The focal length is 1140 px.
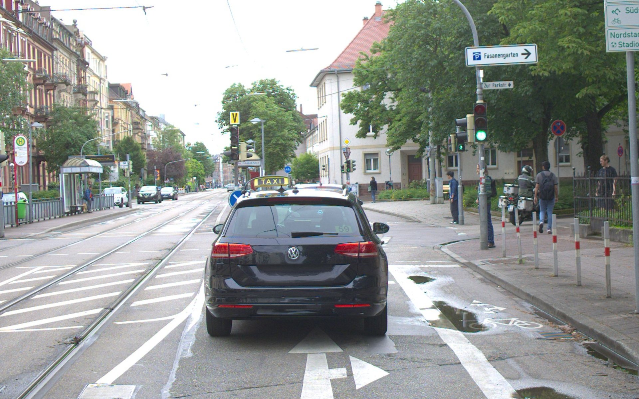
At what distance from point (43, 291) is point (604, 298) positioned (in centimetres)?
815

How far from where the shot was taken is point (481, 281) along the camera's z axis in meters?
18.0

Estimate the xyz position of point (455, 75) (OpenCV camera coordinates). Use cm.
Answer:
(533, -460, 4400)

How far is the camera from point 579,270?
17671 mm

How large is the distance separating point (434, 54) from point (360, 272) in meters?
33.8

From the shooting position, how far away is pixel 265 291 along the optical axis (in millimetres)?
10147

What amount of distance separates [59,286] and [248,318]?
8185mm

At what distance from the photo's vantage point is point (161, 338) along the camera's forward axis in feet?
37.1

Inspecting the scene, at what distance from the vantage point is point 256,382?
902 centimetres

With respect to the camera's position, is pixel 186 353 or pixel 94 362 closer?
pixel 94 362

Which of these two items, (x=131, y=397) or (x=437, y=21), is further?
(x=437, y=21)

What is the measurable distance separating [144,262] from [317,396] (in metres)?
13.9

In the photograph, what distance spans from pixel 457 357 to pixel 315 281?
144cm

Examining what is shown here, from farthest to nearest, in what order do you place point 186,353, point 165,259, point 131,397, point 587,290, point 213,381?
point 165,259, point 587,290, point 186,353, point 213,381, point 131,397

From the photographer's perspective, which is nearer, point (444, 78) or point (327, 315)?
point (327, 315)

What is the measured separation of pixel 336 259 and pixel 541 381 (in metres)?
2.13

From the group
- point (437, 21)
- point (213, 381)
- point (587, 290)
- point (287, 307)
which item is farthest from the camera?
point (437, 21)

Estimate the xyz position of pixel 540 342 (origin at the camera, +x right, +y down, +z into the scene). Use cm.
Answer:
(224, 146, 1144)

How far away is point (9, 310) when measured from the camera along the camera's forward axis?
46.5 ft

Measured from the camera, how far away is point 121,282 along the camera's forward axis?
17921 mm

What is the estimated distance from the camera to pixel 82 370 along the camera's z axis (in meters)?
9.32

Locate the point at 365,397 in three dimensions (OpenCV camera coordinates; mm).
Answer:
(355, 1480, 8421)

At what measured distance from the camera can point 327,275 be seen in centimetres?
995
